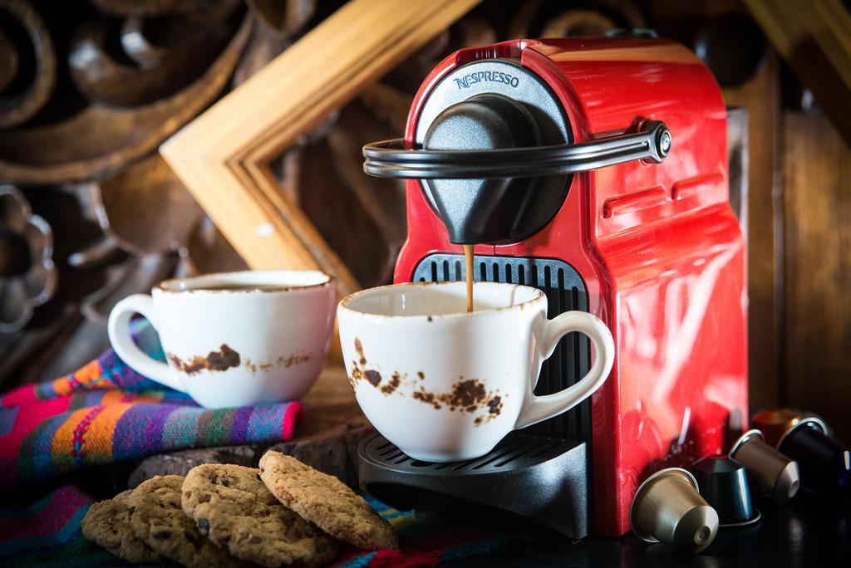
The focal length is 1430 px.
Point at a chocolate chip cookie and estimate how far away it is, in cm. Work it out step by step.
Location: (325, 502)
Edge pixels: (260, 460), (396, 546)
Size in pixels = sqrt((396 - 260)^2 + (546 - 460)^2) = 161 px
True size: about 6.6 cm
Distance from the camera = focal length * true size / size in pixels = 1430 * 6.6 / 161 = 58.6 cm
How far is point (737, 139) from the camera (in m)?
0.77
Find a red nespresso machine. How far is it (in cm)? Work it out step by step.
Location: (594, 245)
Edge pixels: (567, 41), (597, 534)
Size in pixels = sqrt((597 - 567)^2 + (534 - 41)^2) = 494 px
True size: about 21.0 cm
Distance from the camera = focal length * true size / size in pixels = 1430 * 21.0 / 494 = 60.8 cm
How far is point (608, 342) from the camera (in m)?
0.57
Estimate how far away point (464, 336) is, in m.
0.56
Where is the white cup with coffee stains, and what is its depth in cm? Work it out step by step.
Location: (459, 364)
Edge pixels: (347, 364), (612, 361)
Size in pixels = sqrt((612 - 347)^2 + (364 - 361)^2) = 265 px
True size: about 10.7 cm
Distance from the camera = focal length * true size / size in pixels = 1430 * 10.7 / 265 = 57.7 cm
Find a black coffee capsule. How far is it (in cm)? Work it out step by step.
Location: (725, 490)
Edge pixels: (705, 457), (747, 524)
Size in pixels = sqrt((747 - 705)^2 + (524 - 457)^2) = 79 px
True size: about 3.4 cm
Distance from the camera = focal length * true size / size in pixels = 1430 * 3.4 / 79 = 61.5 cm
